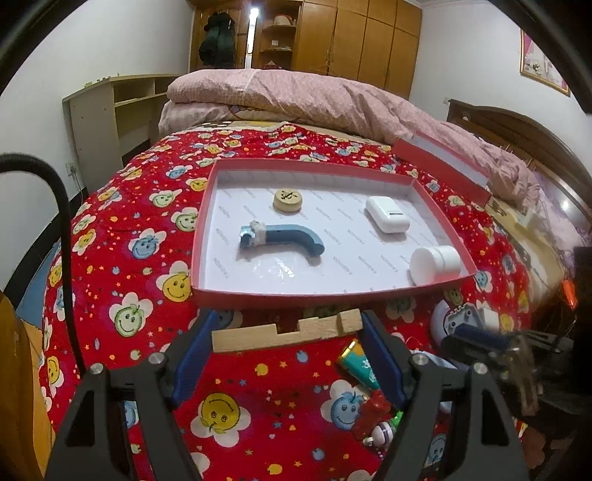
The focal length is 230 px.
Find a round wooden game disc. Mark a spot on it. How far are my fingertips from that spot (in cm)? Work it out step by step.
Where the fingertips would meet: at (285, 312), depth ≈ 13.1 cm
Round wooden game disc: at (286, 199), depth ≈ 23.5 cm
Forward = object depth − fingertip depth = 23.5 − 13.1 = 10.4 cm
Right of the fingertips ≈ 0.1 cm
Down from the fingertips ≈ -9.1 cm
Distance = √(forward² + right² + down²) = √(10.4² + 0.1² + (-9.1)²) = 13.8 cm
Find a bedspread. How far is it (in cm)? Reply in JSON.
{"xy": [270, 401], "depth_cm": 12.7}
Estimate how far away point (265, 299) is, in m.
0.146
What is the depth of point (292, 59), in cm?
202.0
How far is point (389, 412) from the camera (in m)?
0.120
